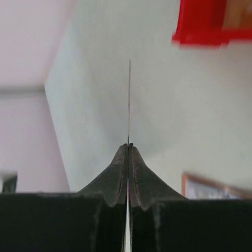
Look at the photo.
What distance is the thin credit card located at (129, 100) from the camera at?
a: 136cm
b: 27cm
c: 46cm
d: 79cm
Answer: c
What distance is pixel (36, 130) from the camera at?
a: 13cm
b: 49cm
c: 25cm
d: 95cm
Answer: d
What distance is pixel (114, 140) from the camera at?
a: 22cm
b: 82cm
c: 53cm
d: 34cm
Answer: c
